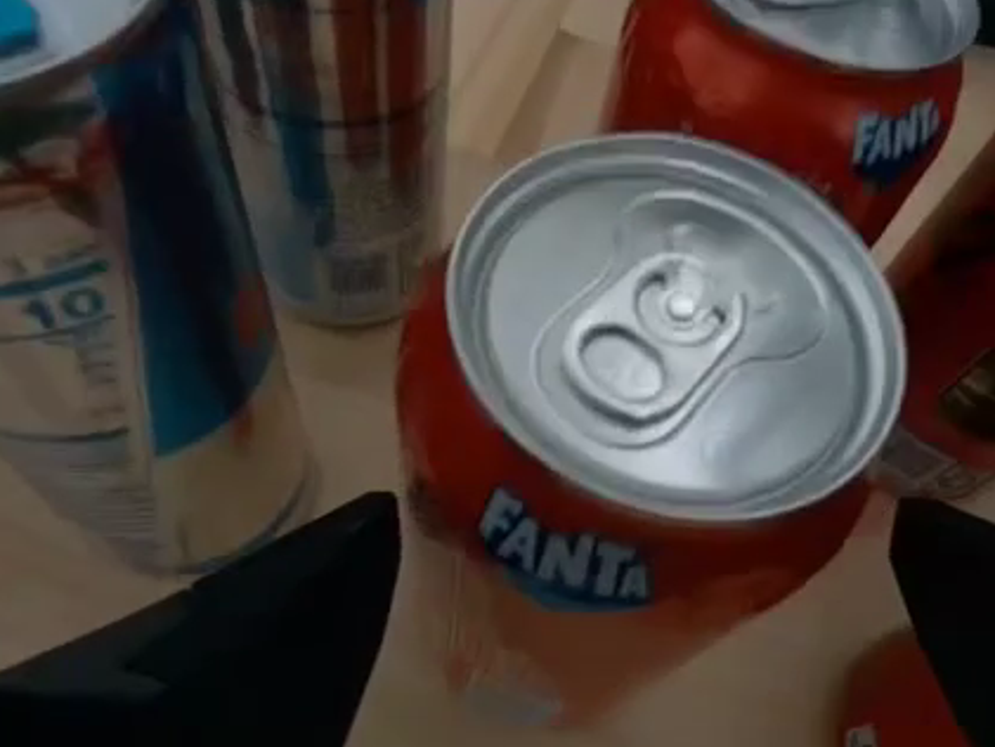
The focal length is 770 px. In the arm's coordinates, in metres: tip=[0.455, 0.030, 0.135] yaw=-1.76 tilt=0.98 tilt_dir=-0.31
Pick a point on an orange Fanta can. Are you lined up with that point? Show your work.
Orange Fanta can: pixel (651, 419)
Going straight down, the gripper lands at: (655, 535)
Error right in the image ≈ -0.009 m
Error up in the image ≈ -0.003 m
Image right, in the arm's axes = (cos(yaw), sin(yaw)) = (cos(-1.76), sin(-1.76)) = (-0.188, -0.982)
Image up, in the arm's axes = (-sin(yaw), cos(yaw)) = (0.982, -0.188)
Move = error right · image right + error up · image up = -0.009 · (-0.188, -0.982) + (-0.003) · (0.982, -0.188) = (-0.001, 0.009) m
Target = tip + move = (0.455, 0.030) + (-0.001, 0.009) = (0.454, 0.039) m
Distance to move = √((-0.001)² + 0.009²) = 0.009 m
Lined up (within 0.02 m)? 0.009 < 0.02, so yes
